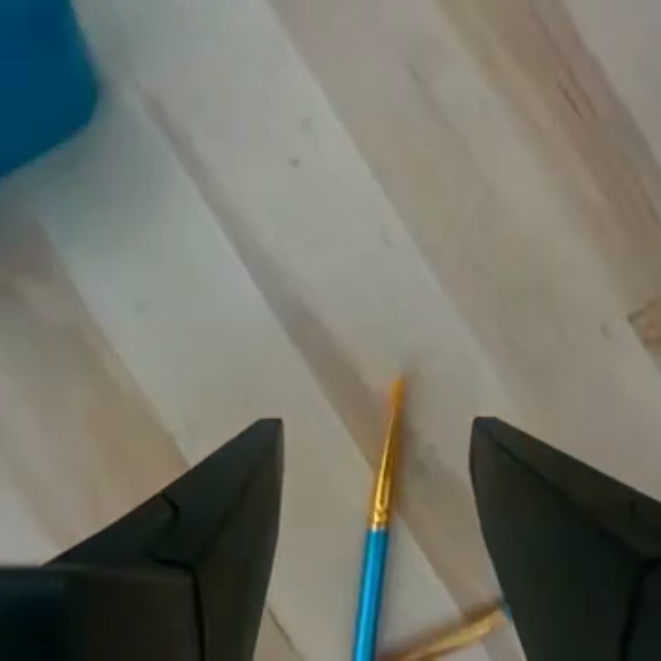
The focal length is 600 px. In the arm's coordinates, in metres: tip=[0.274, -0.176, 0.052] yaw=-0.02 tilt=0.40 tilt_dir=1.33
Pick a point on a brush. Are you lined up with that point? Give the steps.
Brush: pixel (375, 533)
Spot straight below the gripper: (340, 409)
Error right in the picture ≈ 0.010 m
Error up in the picture ≈ -0.036 m
Picture right, in the arm's axes = (cos(yaw), sin(yaw)) = (cos(-0.02), sin(-0.02)) = (1.000, -0.020)
Picture up, in the arm's axes = (-sin(yaw), cos(yaw)) = (0.020, 1.000)
Move = error right · picture right + error up · picture up = 0.010 · (1.000, -0.020) + (-0.036) · (0.020, 1.000) = (0.009, -0.036) m
New position = tip + move = (0.274, -0.176) + (0.009, -0.036) = (0.283, -0.212) m
Length of the move = √(0.009² + (-0.036)²) = 0.037 m
Lined up (within 0.02 m)? 0.037 ≥ 0.02, so no
